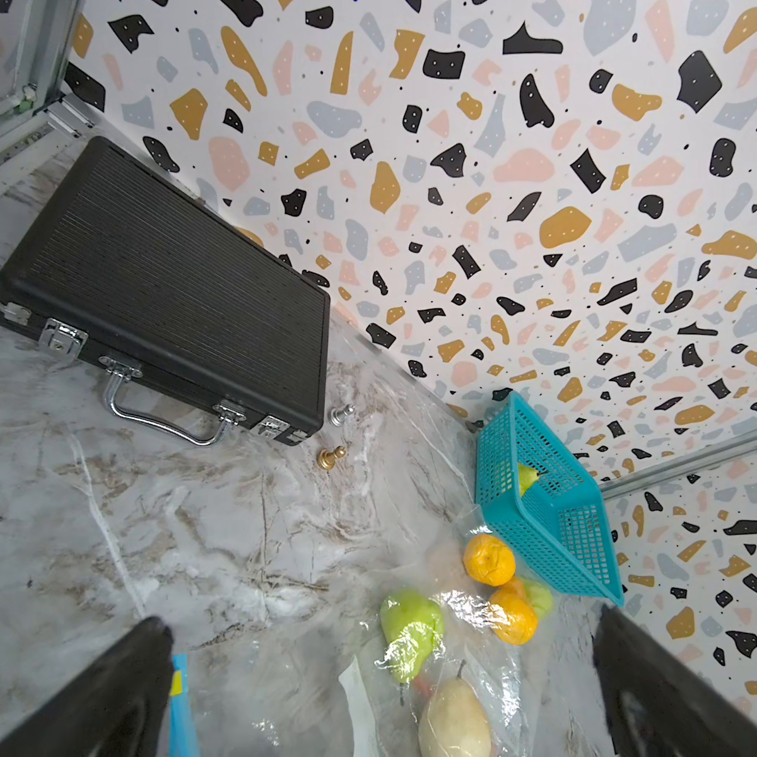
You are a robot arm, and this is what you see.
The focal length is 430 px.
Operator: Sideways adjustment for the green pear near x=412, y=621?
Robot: right: 3.3 centimetres
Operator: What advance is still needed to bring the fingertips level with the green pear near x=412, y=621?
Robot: 24.6 centimetres
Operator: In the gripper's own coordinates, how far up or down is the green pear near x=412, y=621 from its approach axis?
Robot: down: 32.8 centimetres
